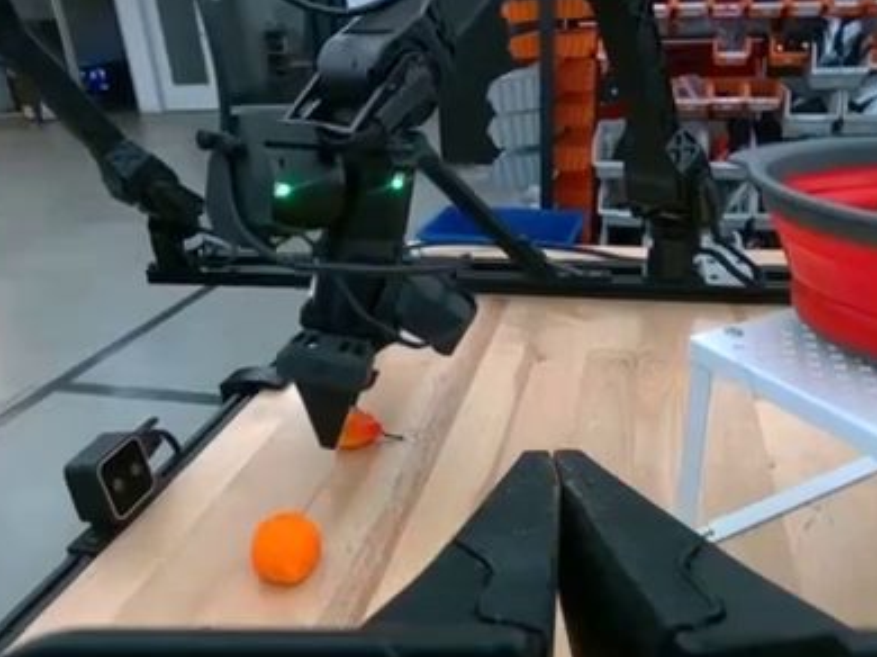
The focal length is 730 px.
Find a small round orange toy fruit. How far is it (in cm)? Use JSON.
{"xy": [286, 534], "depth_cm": 42.1}
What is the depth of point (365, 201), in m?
0.46
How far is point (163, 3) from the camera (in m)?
5.51
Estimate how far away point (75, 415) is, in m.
2.27
